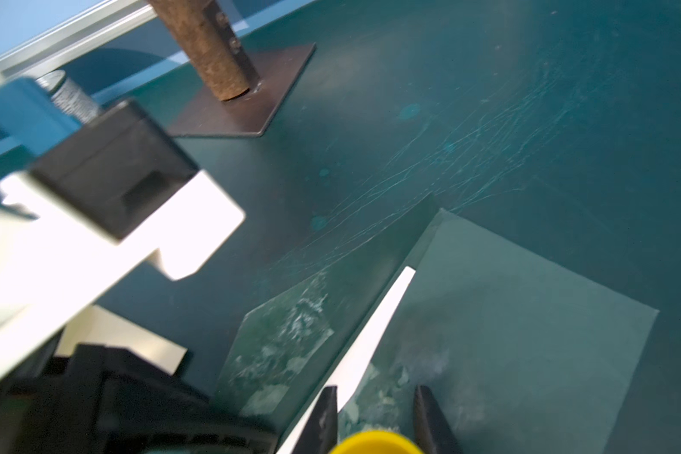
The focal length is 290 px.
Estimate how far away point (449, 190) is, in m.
0.206
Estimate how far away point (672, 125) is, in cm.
18.8
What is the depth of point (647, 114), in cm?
19.6
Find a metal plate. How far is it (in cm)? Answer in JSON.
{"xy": [239, 117], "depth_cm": 32.6}
